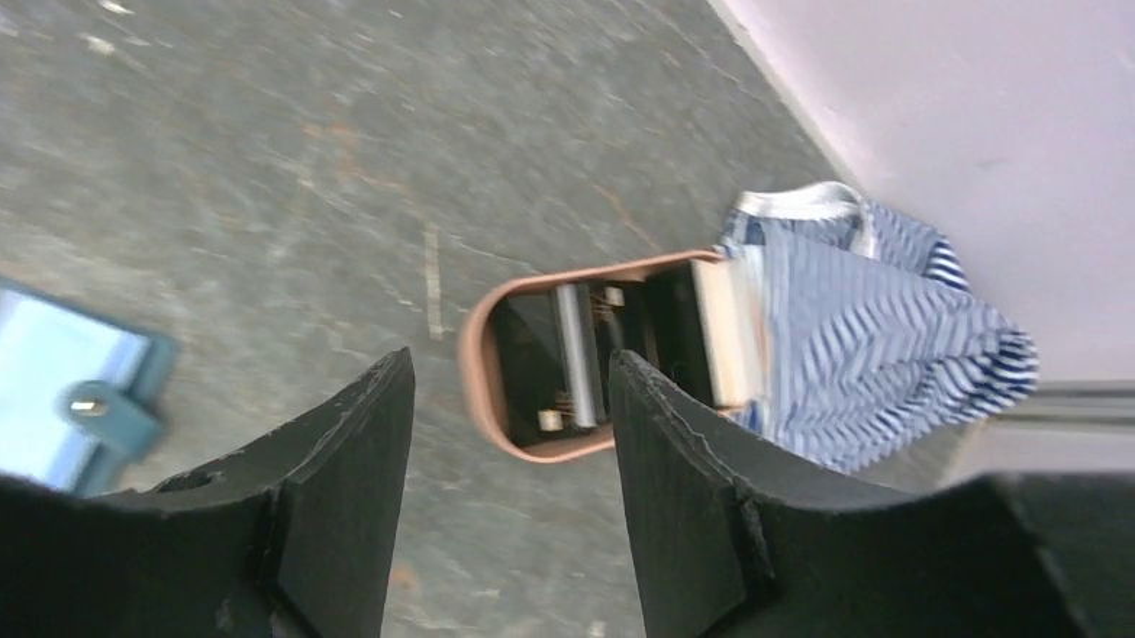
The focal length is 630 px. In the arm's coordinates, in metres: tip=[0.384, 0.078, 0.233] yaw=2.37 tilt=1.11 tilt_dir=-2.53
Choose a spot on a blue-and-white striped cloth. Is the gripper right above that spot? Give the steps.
Blue-and-white striped cloth: pixel (902, 358)
Spot straight below the gripper: (377, 391)
Gap right in the image ≈ 0.345 m
Gap up in the image ≈ 0.023 m
Image right, in the arm's axes = (cos(yaw), sin(yaw)) = (cos(2.37), sin(2.37)) = (-0.717, 0.697)
Image up, in the arm's axes = (-sin(yaw), cos(yaw)) = (-0.697, -0.717)
Move = gap right × image right + gap up × image up = 0.345 × (-0.717, 0.697) + 0.023 × (-0.697, -0.717) = (-0.263, 0.224) m
Goal = tip + move = (0.384, 0.078) + (-0.263, 0.224) = (0.121, 0.302) m
Length of the move = √((-0.263)² + 0.224²) = 0.345 m
Lined up (within 0.02 m)? 0.345 ≥ 0.02, so no
